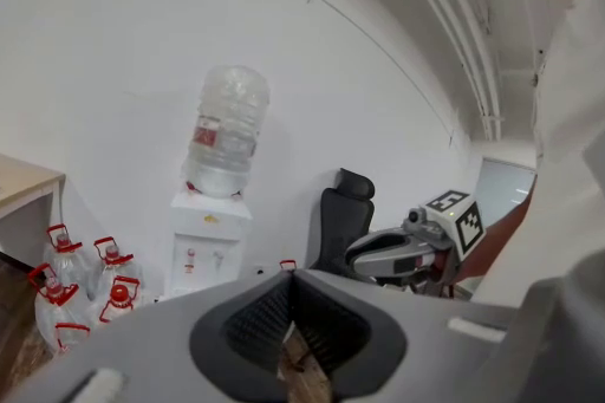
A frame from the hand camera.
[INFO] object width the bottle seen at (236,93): 22.4 cm
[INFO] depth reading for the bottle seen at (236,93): 56.1 cm
